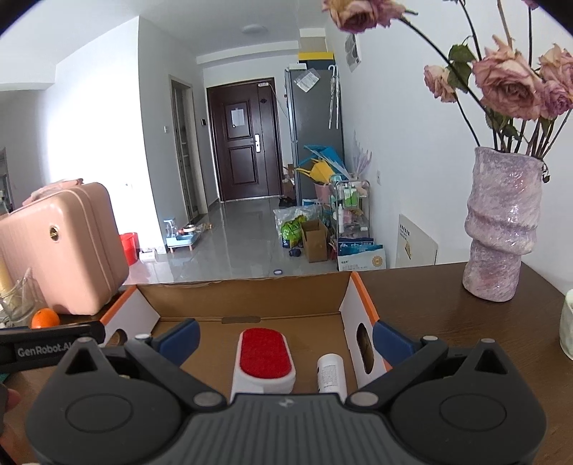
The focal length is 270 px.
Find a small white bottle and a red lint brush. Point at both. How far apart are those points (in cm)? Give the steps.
Small white bottle: at (331, 370), depth ≈ 25.4 cm
Red lint brush: at (265, 358), depth ≈ 24.0 cm
Offset in the image plane ≈ 6.9 cm
Depth offset = 25.4 - 24.0 = 1.4 cm
Straight-line distance = sqrt(offset in the image plane^2 + depth offset^2) = sqrt(6.9^2 + 1.4^2) = 7.0 cm
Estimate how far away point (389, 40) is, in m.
0.965
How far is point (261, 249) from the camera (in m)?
2.631
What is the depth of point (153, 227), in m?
2.585
